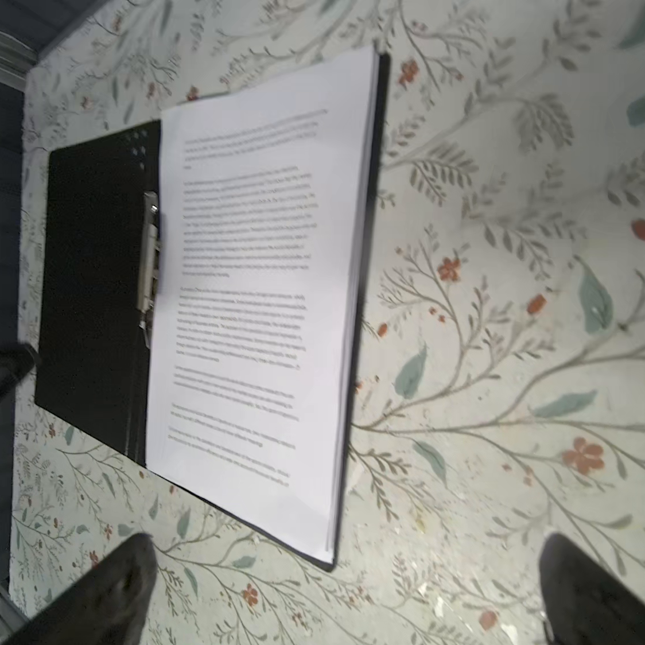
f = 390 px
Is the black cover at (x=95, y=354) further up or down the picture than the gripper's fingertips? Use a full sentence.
The black cover at (x=95, y=354) is further up in the picture.
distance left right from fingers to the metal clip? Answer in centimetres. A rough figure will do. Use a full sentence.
Relative to the jaws, the side-to-side position of the metal clip is 17 cm to the left.
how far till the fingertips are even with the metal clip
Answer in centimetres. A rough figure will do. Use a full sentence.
Moving straight along its axis, the tool tip reaches the level of the metal clip after 27 cm.
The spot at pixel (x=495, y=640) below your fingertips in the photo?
Yes.
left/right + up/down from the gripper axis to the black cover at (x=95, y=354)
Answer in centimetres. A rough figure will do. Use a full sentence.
To center the black cover at (x=95, y=354) on the tool axis, the gripper moves 27 cm to the left and 12 cm down.
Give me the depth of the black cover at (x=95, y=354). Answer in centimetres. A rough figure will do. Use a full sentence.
The distance between the lens and the black cover at (x=95, y=354) is 42 cm.
